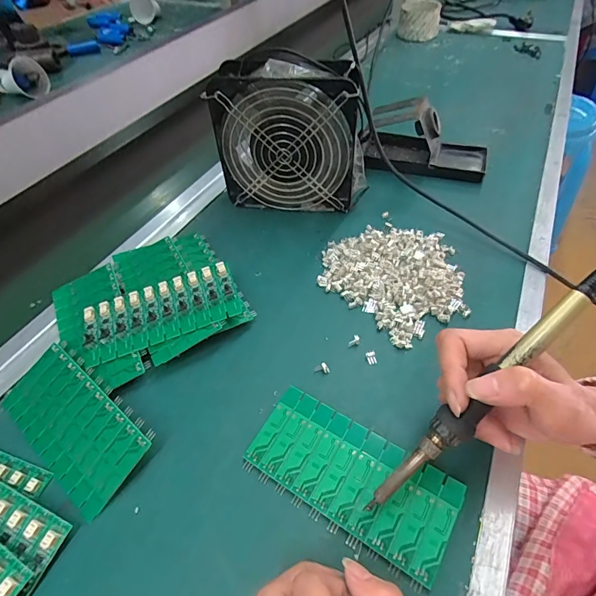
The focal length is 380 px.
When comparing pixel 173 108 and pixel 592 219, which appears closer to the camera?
pixel 173 108

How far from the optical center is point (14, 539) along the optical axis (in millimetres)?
243

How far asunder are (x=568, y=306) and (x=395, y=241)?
0.21 meters

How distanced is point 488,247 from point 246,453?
32.1 cm

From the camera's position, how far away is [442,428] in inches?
8.78

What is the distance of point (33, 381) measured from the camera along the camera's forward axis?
0.32m

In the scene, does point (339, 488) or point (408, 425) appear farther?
point (408, 425)

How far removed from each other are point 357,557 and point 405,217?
343 millimetres

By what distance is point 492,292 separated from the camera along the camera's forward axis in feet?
1.21

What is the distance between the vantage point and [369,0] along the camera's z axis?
101.9cm

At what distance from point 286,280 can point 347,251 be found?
71 mm

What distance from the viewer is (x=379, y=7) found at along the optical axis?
1011 mm

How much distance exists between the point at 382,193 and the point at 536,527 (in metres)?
0.38

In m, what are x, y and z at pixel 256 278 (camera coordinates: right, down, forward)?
(-0.043, -0.020, 0.395)

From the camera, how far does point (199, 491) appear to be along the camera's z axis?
0.27m

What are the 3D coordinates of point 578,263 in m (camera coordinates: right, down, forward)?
(1.218, -0.151, 1.656)

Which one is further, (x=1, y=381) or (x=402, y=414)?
(x=1, y=381)

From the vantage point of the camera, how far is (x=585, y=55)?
67.76 inches

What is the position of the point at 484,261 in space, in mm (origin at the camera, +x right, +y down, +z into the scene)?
(196, -39, 400)

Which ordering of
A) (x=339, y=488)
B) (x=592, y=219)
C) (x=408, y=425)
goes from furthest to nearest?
(x=592, y=219) → (x=408, y=425) → (x=339, y=488)

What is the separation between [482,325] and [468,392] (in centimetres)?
15.2

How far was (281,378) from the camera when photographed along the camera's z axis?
31.8 centimetres

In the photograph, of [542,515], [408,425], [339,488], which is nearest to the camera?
[339,488]
